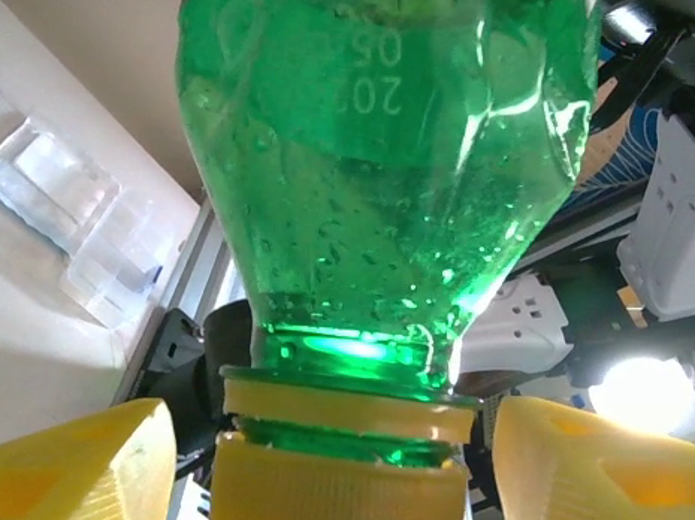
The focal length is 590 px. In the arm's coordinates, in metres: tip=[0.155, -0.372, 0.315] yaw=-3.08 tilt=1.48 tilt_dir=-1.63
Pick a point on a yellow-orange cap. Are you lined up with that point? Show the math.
Yellow-orange cap: at (290, 510)
Where the gripper would land if it went straight down: (333, 428)
Gap right in the picture: about -0.006 m
Gap up in the picture: about -0.015 m
Picture right, in the arm's axes = (cos(yaw), sin(yaw)) = (cos(-3.08), sin(-3.08)) = (-0.998, -0.062)
Picture up, in the arm's axes = (-sin(yaw), cos(yaw)) = (0.062, -0.998)
Move = gap right * picture right + gap up * picture up = -0.006 * (-0.998, -0.062) + (-0.015) * (0.062, -0.998) = (0.005, 0.015) m
New position = tip + move = (0.155, -0.372) + (0.005, 0.015) = (0.160, -0.357) m
Distance to move = sqrt(0.005^2 + 0.015^2) = 0.016 m
Lined up (within 0.02 m)? 0.016 < 0.02, so yes
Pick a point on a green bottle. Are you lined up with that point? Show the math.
Green bottle: at (390, 12)
Where the gripper would land if it went straight down: (333, 428)
Gap right in the picture: about -0.043 m, after correcting for the viewing angle (in raw pixels, the point is right of the landing spot)
Gap up in the picture: about 0.019 m
Picture right, in the arm's axes = (cos(yaw), sin(yaw)) = (cos(-3.08), sin(-3.08)) = (-0.998, -0.062)
Picture up, in the arm's axes = (-sin(yaw), cos(yaw)) = (0.062, -0.998)
Move = gap right * picture right + gap up * picture up = -0.043 * (-0.998, -0.062) + 0.019 * (0.062, -0.998) = (0.044, -0.016) m
New position = tip + move = (0.155, -0.372) + (0.044, -0.016) = (0.199, -0.388) m
Distance to move = sqrt(0.044^2 + (-0.016)^2) = 0.047 m
Lined up (within 0.02 m)? 0.047 >= 0.02, so no
